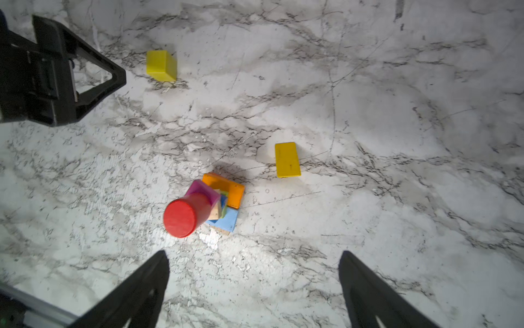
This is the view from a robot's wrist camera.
**Give the red cylinder's location relative to the fingertip point as (x, y, z) in centimetres; axes follow the camera with x right, y down, z forward.**
-5.4, -0.9, 5.3

